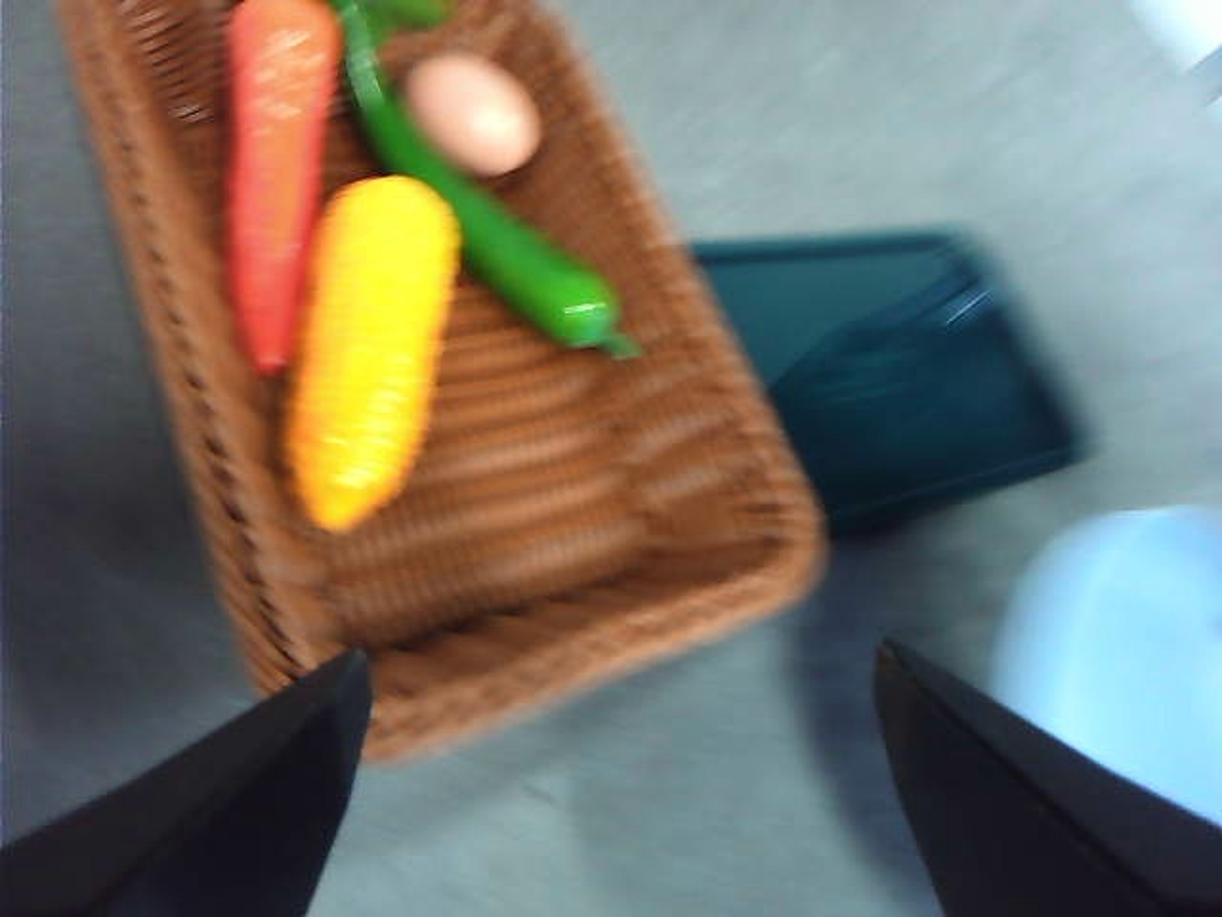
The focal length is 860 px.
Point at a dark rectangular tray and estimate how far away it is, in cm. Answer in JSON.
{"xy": [917, 383], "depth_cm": 47.7}
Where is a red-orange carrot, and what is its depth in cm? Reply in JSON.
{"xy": [277, 172], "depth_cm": 31.1}
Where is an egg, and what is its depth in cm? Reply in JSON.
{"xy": [474, 109], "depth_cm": 36.7}
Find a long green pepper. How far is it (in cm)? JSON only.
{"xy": [499, 239], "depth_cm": 35.3}
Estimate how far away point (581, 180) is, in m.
0.378
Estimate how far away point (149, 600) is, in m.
0.282
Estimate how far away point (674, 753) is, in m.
0.329
